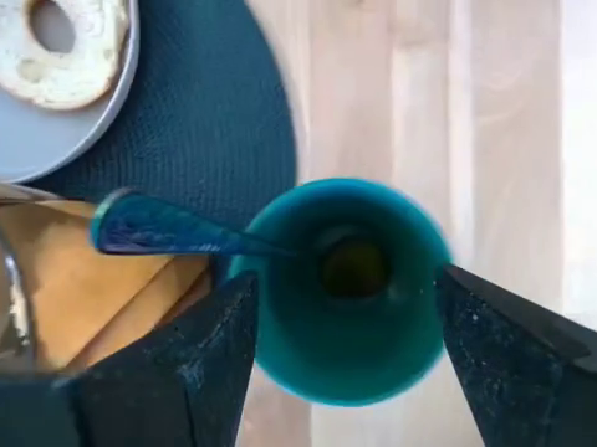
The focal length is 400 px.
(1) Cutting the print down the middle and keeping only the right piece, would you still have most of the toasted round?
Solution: no
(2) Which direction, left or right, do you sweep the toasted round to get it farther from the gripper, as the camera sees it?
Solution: left
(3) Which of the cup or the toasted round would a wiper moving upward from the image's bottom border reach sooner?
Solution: the cup
